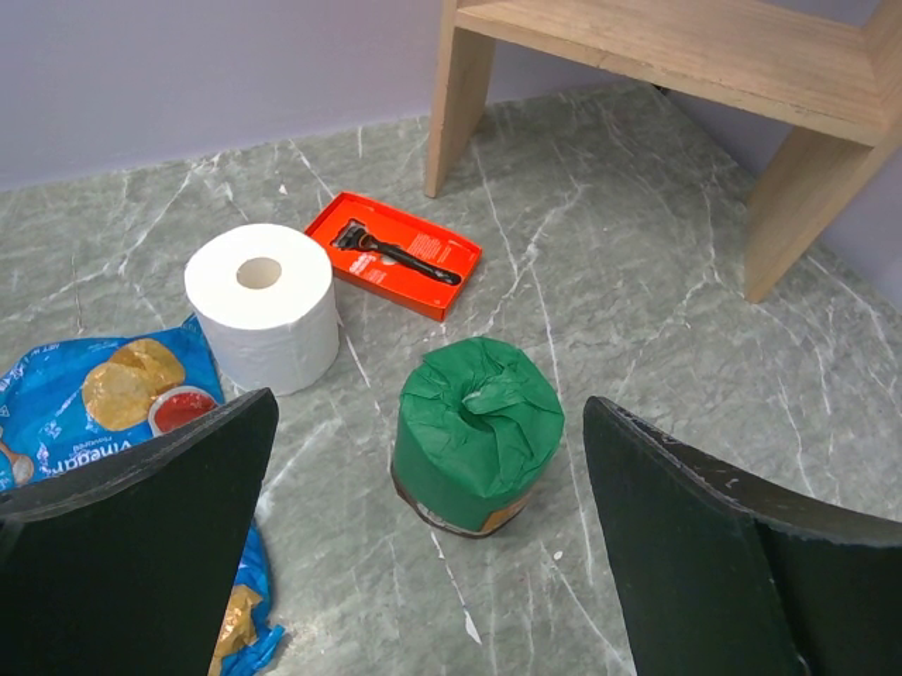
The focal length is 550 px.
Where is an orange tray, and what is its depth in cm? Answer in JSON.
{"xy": [371, 271], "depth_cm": 56.2}
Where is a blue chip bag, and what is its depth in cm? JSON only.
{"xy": [82, 400], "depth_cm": 41.4}
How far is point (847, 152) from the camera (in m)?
0.491
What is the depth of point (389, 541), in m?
0.425
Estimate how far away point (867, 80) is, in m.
0.489
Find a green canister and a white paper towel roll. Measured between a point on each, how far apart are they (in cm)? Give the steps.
Green canister: pixel (481, 418), depth ≈ 37.0 cm
White paper towel roll: pixel (258, 282), depth ≈ 44.5 cm
Offset in the image plane ≈ 20.2 cm
Depth offset = 44.5 - 37.0 = 7.5 cm
Straight-line distance = √(offset in the image plane² + depth offset²) = √(20.2² + 7.5²) = 21.5 cm
